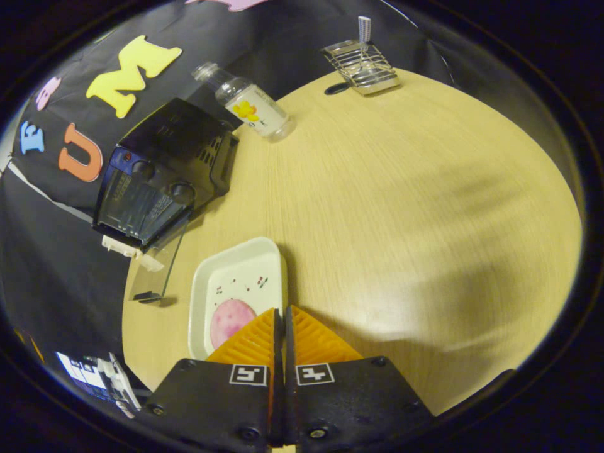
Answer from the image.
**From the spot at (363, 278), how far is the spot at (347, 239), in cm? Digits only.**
3.9

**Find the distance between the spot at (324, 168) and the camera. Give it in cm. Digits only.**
21.3

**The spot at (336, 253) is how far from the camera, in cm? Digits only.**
16.0

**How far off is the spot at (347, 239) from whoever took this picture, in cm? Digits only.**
16.0

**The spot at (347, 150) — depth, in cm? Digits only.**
20.6

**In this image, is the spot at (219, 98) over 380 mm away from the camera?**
No

